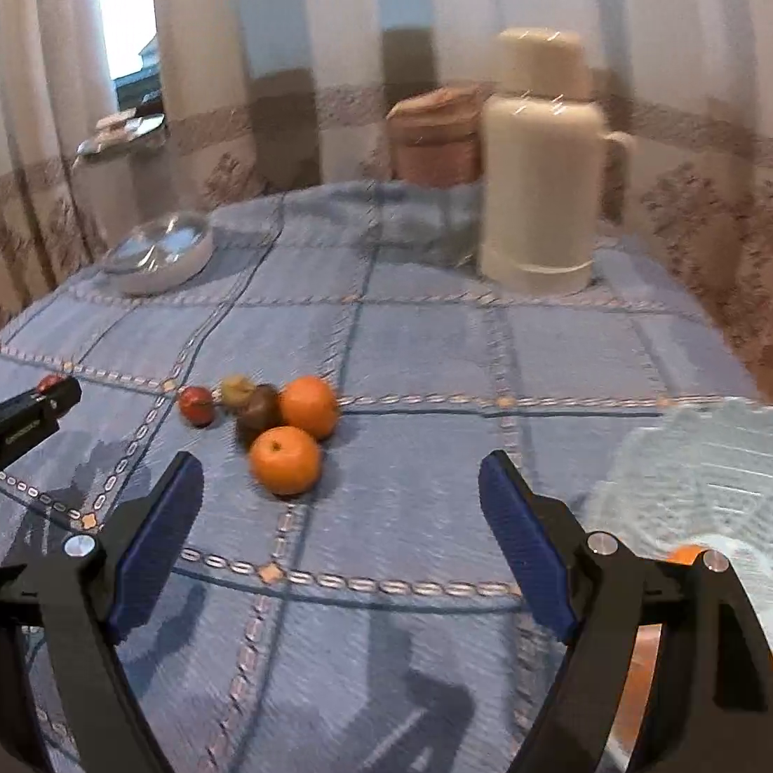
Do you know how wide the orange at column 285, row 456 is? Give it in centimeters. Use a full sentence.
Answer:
The breadth of the orange at column 285, row 456 is about 4 cm.
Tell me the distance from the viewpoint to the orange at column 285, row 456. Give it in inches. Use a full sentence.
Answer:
Along the camera's viewing axis, the orange at column 285, row 456 is 9 in out.
